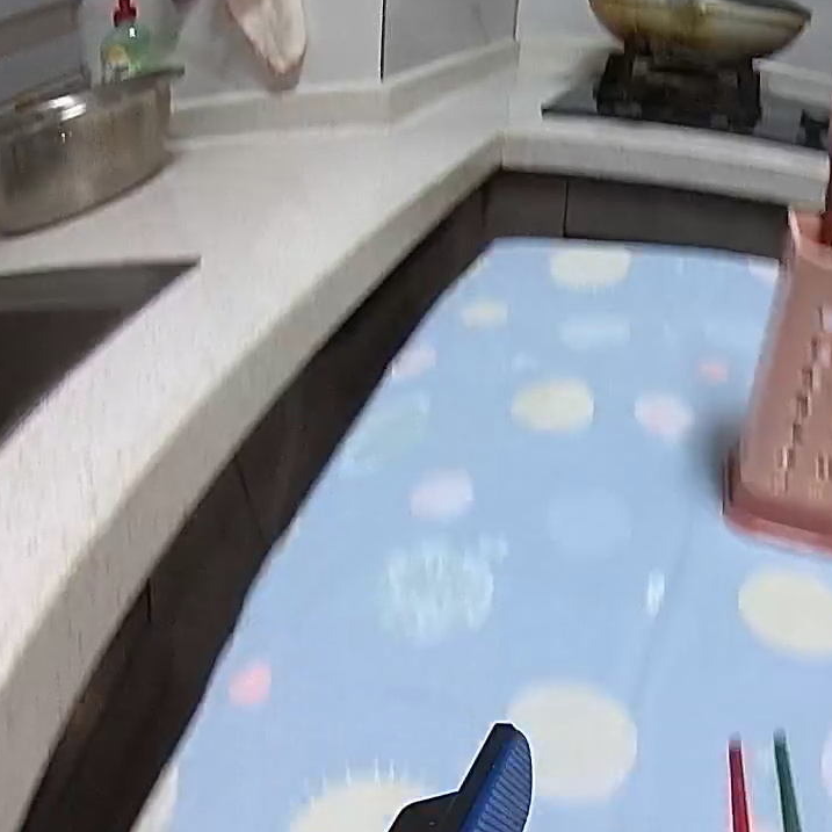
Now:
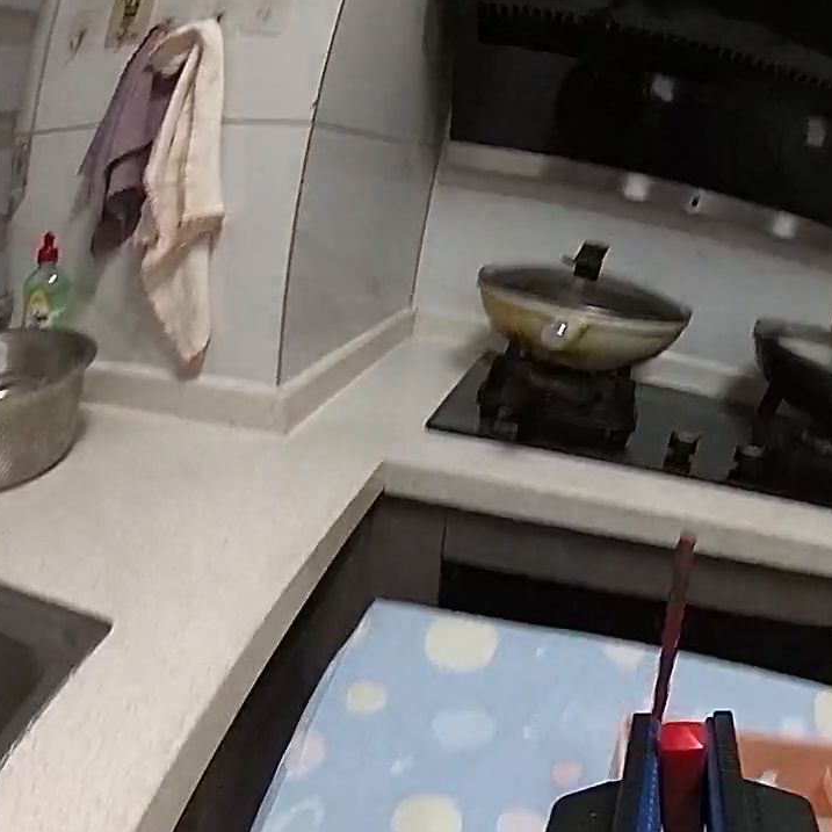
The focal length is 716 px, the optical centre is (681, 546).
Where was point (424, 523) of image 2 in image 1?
[543, 198]
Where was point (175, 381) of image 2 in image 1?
[270, 97]
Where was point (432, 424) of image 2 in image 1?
[548, 109]
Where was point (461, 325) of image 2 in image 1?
[568, 50]
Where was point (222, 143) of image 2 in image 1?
out of view
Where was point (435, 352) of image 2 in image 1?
[543, 75]
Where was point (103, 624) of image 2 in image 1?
[189, 264]
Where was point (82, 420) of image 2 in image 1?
[170, 153]
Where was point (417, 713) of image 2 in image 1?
[542, 321]
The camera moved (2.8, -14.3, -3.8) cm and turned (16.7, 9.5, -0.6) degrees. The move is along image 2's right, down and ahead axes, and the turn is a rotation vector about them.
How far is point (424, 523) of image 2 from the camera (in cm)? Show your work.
In image 1: (543, 198)
Lens distortion: too large to triangulate
Depth ≈ 79.5 cm
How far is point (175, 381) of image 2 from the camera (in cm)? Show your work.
In image 1: (270, 97)
Lens distortion: too large to triangulate
Depth ≈ 67.0 cm
